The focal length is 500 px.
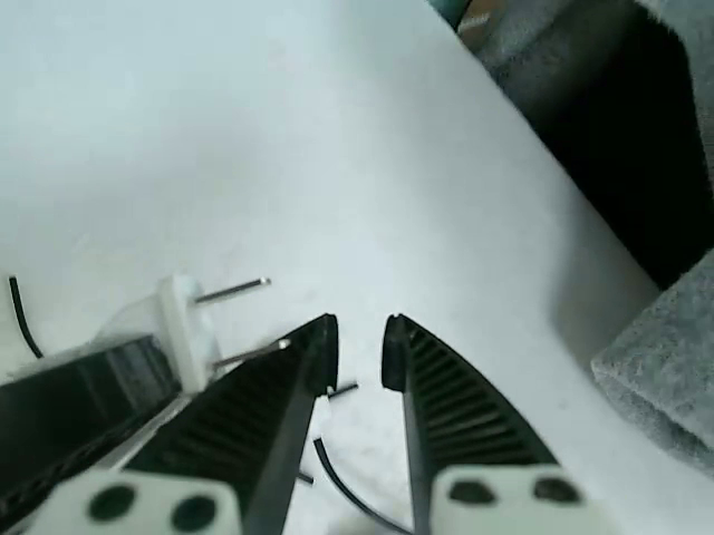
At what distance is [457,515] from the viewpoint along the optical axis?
7.0cm

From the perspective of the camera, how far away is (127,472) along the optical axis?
0.262 ft

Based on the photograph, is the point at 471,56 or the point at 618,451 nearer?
the point at 618,451

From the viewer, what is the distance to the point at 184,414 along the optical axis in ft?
0.313

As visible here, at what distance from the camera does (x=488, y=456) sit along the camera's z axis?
85 mm

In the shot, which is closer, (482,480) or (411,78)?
(482,480)

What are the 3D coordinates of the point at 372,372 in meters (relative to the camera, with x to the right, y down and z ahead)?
(0.003, 0.071, 0.339)

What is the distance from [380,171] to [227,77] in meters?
0.144

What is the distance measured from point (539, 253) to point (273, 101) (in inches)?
9.75

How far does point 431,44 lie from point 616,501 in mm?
411

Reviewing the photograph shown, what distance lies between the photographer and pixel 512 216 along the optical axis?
0.419m

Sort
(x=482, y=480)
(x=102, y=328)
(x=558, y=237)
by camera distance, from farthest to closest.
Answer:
1. (x=558, y=237)
2. (x=102, y=328)
3. (x=482, y=480)

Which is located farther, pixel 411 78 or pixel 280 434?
pixel 411 78

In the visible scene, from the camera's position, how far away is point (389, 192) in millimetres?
399

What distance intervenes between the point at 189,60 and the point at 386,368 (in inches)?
14.37

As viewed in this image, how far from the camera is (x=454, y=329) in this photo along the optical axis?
36.6cm

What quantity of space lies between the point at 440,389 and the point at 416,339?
0.067ft

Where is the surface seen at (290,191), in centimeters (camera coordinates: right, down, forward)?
(-5.8, -5.8, 37.8)

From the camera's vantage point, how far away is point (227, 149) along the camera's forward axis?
37.8 centimetres

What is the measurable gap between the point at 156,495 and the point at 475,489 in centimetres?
4.6

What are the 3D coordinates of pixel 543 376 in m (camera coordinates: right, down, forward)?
(0.129, 0.079, 0.369)

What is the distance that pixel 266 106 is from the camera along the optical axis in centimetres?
40.3

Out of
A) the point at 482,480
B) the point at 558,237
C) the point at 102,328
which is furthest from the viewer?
the point at 558,237
